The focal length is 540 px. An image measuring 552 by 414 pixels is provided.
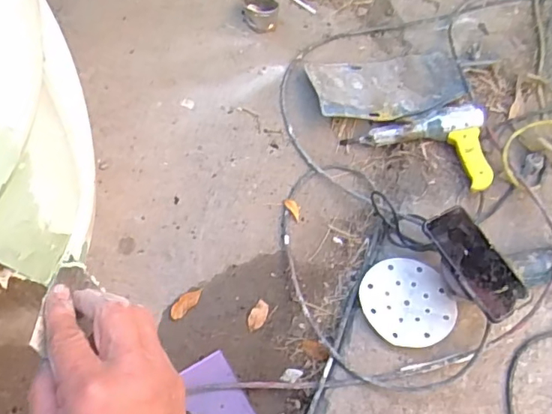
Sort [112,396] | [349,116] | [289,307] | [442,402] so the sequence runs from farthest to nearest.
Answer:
[349,116]
[289,307]
[442,402]
[112,396]

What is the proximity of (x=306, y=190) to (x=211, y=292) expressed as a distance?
24.1 cm

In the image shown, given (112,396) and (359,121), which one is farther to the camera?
(359,121)

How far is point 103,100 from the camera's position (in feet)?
3.100

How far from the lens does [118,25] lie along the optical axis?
1.019 m

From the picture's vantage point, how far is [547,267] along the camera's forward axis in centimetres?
80.7

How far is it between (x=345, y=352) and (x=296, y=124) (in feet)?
1.372

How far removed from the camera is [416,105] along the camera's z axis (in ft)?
3.246

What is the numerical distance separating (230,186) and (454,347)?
1.434 feet

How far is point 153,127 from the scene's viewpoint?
3.105ft

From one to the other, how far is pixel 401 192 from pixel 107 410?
693 mm

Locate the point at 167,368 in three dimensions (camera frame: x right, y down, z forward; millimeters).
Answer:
(-75, 112, 371)

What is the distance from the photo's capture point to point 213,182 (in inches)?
35.99

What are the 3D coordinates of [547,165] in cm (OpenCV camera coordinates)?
(48.0, -7.4, 94.8)

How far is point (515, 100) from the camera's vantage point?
1.006 meters

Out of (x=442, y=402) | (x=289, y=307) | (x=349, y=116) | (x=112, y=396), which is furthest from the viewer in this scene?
(x=349, y=116)

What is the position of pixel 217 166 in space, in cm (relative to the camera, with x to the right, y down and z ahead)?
(-10.1, -7.0, 92.8)

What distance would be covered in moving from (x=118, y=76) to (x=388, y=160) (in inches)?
20.20

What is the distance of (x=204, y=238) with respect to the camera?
34.22 inches

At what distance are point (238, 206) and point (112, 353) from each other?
56.3cm

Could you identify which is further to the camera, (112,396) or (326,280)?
(326,280)

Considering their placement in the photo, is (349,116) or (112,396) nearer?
(112,396)

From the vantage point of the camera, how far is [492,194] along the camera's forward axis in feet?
3.015
